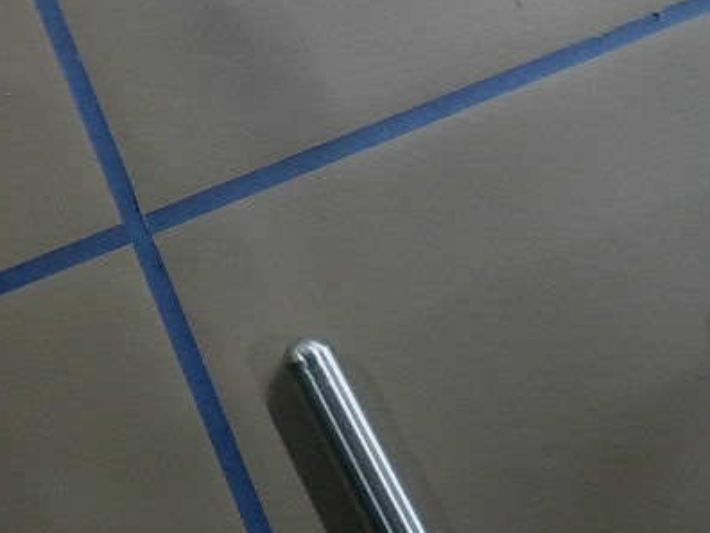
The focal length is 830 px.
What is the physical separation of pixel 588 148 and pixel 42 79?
0.254 m

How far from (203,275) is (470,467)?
14.4 cm

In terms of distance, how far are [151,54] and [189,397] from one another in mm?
157

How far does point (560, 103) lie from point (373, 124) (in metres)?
0.089

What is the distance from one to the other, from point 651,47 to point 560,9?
47 millimetres

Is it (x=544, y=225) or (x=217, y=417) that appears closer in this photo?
(x=217, y=417)

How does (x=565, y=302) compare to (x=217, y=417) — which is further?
(x=565, y=302)

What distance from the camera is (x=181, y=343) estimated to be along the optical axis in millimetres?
362

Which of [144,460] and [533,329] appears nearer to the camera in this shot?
[144,460]

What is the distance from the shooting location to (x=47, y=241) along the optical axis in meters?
0.358

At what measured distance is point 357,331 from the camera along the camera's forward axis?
373 mm

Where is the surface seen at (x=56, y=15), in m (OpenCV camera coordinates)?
(-0.137, -0.116, 0.371)

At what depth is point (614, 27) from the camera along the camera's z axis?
1.346ft

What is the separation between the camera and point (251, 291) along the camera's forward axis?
36.8cm

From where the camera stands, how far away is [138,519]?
0.348 metres

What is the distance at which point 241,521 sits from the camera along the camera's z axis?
355mm

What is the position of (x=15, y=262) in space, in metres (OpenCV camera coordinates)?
(-0.150, -0.002, 0.355)

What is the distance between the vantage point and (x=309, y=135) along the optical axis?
1.253 ft

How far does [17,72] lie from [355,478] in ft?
0.771

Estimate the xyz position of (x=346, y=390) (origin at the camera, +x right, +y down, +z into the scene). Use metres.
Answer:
(-0.004, 0.053, 0.358)

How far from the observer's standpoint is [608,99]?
405 mm
